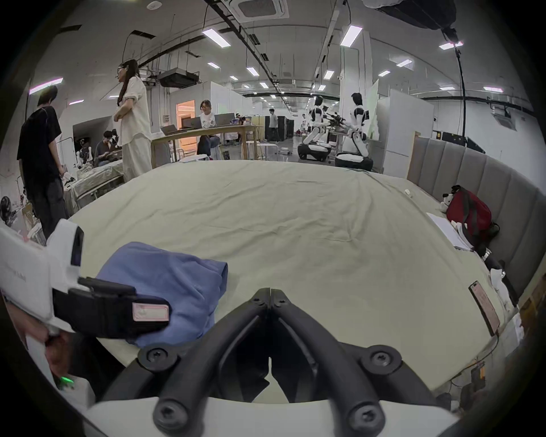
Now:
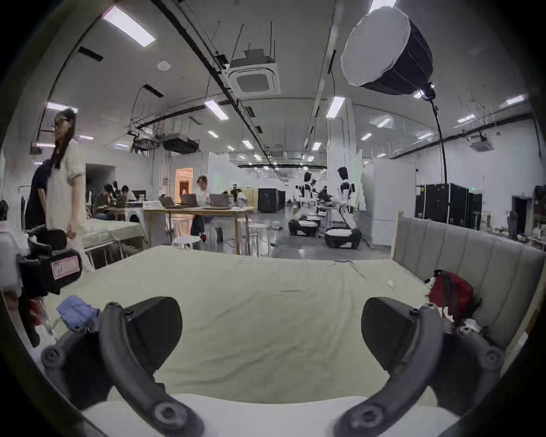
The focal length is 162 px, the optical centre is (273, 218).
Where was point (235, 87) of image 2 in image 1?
[237, 13]
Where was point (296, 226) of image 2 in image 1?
[306, 150]
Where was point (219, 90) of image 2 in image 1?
[218, 19]
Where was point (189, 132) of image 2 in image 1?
[187, 65]
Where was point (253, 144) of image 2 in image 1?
[259, 72]
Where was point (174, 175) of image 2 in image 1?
[175, 111]
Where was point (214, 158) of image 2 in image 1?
[216, 88]
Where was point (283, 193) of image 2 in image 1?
[292, 122]
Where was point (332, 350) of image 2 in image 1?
[358, 229]
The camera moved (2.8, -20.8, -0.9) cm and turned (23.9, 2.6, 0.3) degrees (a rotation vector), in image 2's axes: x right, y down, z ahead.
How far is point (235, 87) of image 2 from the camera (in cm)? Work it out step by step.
Match in image 1: (237, 13)
Lens distortion: too large to triangulate
Depth by eye ~ 256.9 cm
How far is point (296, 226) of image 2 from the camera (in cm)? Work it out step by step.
Match in image 1: (306, 150)
Lens distortion: small
Corrected for the turn = (306, 150) rotated by (-23.9, -2.6, -0.3) degrees = (296, 221)
Disparity in y = 221 - 226 = -5 px, too small to triangulate
Depth by eye ~ 372.7 cm
